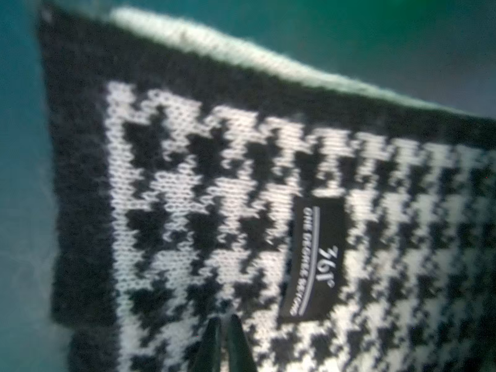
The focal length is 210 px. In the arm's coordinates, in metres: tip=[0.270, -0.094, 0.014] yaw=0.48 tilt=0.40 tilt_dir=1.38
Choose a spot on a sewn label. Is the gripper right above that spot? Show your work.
Sewn label: at (311, 260)
Spot straight below the gripper: (225, 313)
Gap right in the image ≈ 0.044 m
Gap up in the image ≈ 0.019 m
Image right, in the arm's axes = (cos(yaw), sin(yaw)) = (cos(0.48), sin(0.48)) = (0.887, 0.462)
Image up, in the arm's axes = (-sin(yaw), cos(yaw)) = (-0.462, 0.887)
Move = gap right × image right + gap up × image up = 0.044 × (0.887, 0.462) + 0.019 × (-0.462, 0.887) = (0.030, 0.037) m
New position = tip + move = (0.270, -0.094) + (0.030, 0.037) = (0.300, -0.057) m
Length of the move = √(0.030² + 0.037²) = 0.048 m
Lined up (within 0.02 m)? 0.048 ≥ 0.02, so no
